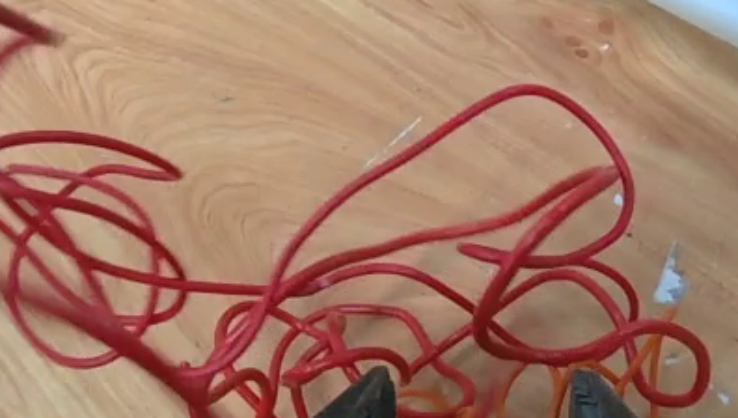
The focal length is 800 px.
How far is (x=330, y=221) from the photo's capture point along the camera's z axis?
0.243 meters

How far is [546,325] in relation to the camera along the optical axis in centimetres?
20.5

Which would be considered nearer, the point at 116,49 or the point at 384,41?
the point at 384,41

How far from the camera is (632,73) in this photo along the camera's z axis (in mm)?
230

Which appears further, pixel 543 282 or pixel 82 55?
pixel 82 55

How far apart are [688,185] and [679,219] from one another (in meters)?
0.010

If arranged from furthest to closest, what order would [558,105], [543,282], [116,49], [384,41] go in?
1. [116,49]
2. [384,41]
3. [558,105]
4. [543,282]

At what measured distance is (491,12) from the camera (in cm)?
25.7

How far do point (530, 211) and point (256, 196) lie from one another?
0.086m

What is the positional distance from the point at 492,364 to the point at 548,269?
0.098 ft

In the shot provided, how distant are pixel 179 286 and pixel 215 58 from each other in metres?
0.083

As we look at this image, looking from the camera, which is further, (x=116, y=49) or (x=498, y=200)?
(x=116, y=49)

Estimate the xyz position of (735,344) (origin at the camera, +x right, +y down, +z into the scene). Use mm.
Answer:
(91, 33, 185)

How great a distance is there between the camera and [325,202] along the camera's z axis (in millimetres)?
247

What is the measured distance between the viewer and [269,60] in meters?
0.280

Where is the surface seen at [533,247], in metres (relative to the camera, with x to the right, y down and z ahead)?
(0.045, 0.010, 0.212)

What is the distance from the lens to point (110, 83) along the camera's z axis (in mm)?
300

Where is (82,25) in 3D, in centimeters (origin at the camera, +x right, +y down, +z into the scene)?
(-10.0, -6.5, 31.8)

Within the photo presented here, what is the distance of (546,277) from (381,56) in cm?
9.6

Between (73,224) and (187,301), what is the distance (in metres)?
0.054

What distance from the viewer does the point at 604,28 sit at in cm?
24.0

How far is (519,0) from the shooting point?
25.6 centimetres

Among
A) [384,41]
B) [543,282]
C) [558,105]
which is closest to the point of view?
[543,282]
